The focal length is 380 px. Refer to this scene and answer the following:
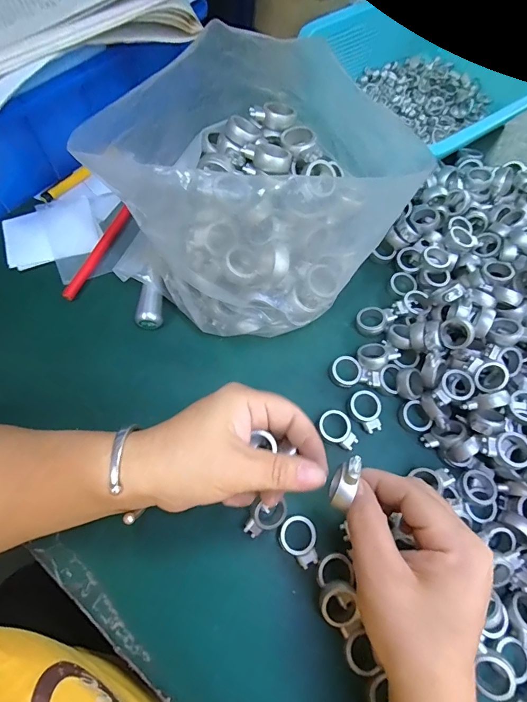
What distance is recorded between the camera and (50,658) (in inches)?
7.94

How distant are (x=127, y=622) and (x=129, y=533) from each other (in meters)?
0.054

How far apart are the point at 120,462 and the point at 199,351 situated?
13.3 cm

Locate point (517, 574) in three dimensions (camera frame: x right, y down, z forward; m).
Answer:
(0.177, 0.157, 0.268)

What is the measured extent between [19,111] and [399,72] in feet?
1.339

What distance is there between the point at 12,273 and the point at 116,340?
106 millimetres

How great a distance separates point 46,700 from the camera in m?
0.181

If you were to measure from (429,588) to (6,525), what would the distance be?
0.229 metres

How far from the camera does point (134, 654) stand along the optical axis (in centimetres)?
24.5

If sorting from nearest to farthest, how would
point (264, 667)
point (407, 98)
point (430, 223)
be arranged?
1. point (264, 667)
2. point (430, 223)
3. point (407, 98)

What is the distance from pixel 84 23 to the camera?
27.7cm

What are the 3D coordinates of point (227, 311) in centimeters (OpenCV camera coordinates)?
(-2.7, -3.0, 29.0)

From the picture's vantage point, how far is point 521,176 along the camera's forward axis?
38.2 cm

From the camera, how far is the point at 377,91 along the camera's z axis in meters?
0.436

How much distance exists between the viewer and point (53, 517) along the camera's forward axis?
22.4cm

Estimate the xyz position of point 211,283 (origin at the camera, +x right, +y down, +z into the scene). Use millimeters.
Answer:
(-37, -49, 277)

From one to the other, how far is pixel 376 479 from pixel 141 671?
0.193m

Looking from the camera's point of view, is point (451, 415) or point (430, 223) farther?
point (430, 223)

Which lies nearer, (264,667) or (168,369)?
(264,667)

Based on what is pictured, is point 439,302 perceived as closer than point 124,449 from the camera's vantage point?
No

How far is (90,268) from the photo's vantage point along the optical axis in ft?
1.099

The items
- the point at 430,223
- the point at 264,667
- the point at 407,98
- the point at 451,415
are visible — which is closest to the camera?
the point at 264,667

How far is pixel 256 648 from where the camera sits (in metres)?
0.254
